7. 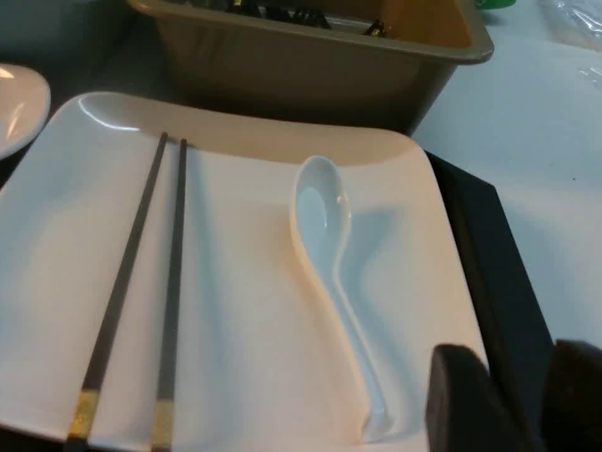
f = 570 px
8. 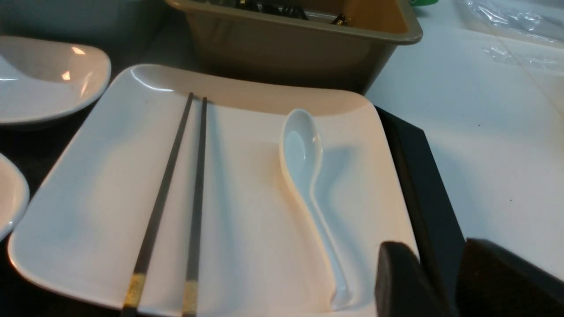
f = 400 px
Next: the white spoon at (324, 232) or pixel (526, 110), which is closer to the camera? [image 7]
The white spoon at (324, 232).
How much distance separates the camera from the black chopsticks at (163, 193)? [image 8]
280 mm.
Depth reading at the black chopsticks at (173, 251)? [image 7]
298 mm.
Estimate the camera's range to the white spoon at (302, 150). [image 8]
337 mm.
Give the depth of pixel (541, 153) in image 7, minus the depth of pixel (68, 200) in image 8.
185 mm.
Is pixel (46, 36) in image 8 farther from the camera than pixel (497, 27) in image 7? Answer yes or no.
No.
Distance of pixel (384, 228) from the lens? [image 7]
336 mm.
